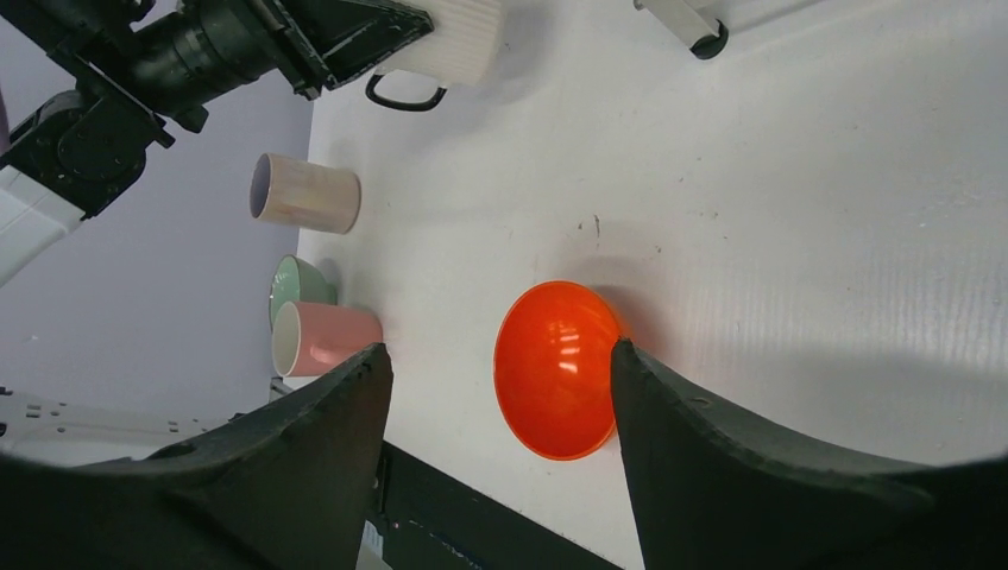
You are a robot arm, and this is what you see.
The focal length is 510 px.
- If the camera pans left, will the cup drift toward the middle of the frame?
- yes
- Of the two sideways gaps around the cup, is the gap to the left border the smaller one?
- yes
